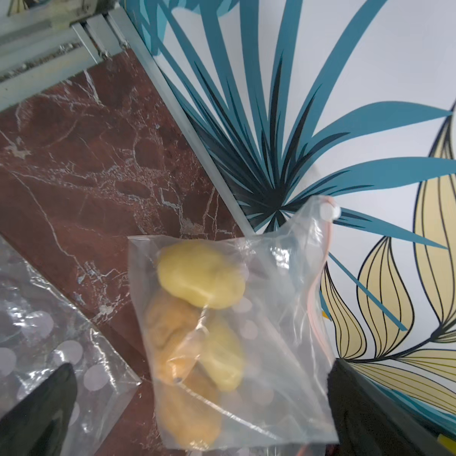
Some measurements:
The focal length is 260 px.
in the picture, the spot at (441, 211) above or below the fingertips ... above
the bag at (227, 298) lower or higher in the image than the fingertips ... higher
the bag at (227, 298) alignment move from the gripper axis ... 1.0 inches to the right, 3.3 inches down
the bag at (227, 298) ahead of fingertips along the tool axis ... 5.2 inches
